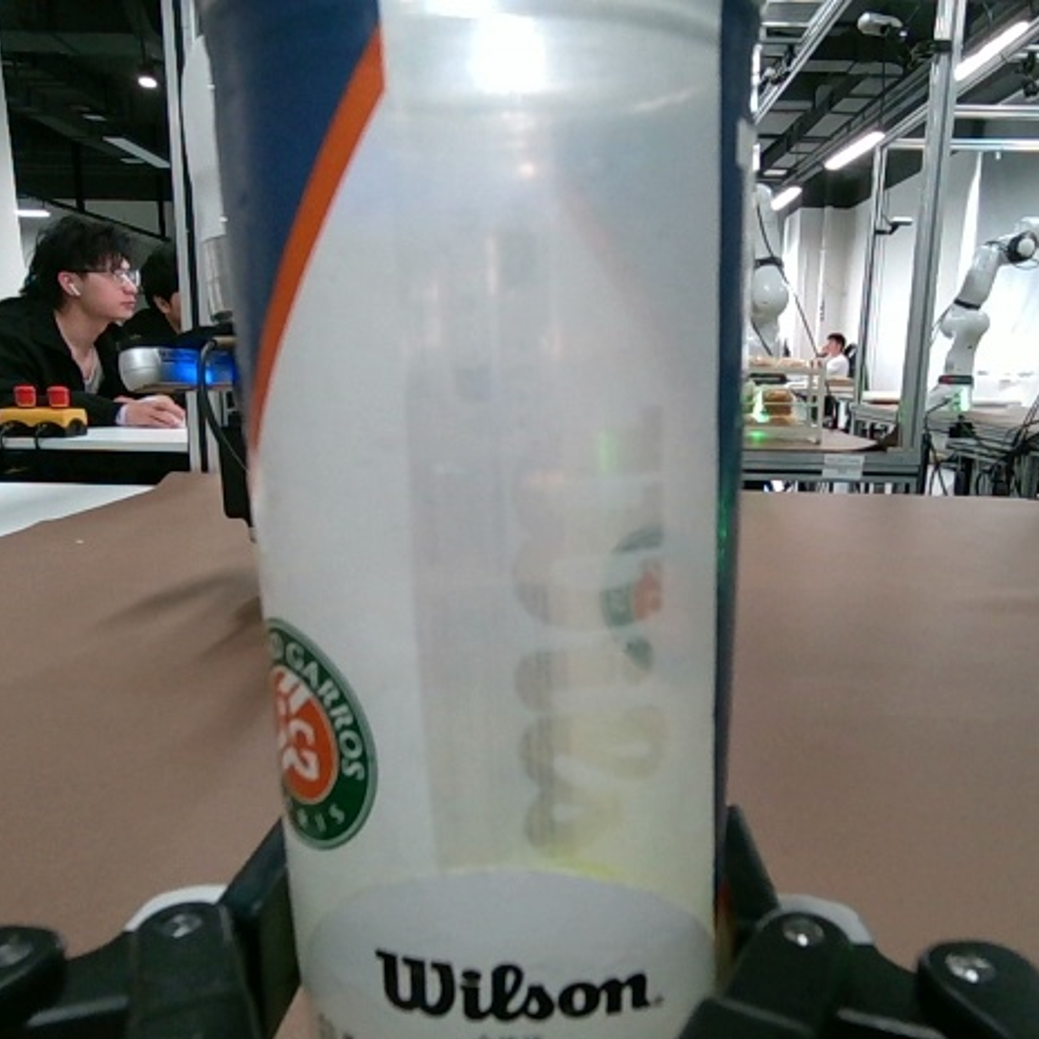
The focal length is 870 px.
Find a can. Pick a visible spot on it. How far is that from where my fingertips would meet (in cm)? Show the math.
Where the fingertips would meet: pixel (515, 874), depth: about 16.4 cm
Can: pixel (485, 202), depth: about 9.1 cm
Forward = object depth - fingertip depth = 9.1 - 16.4 = -7.3 cm
Right of the fingertips: about 0.2 cm
Down from the fingertips: about -9.8 cm
Straight-line distance = sqrt(forward^2 + right^2 + down^2) = sqrt((-7.3)^2 + 0.2^2 + (-9.8)^2) = 12.2 cm
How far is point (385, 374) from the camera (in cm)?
9.6
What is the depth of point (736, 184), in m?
0.101
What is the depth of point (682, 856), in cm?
11.6
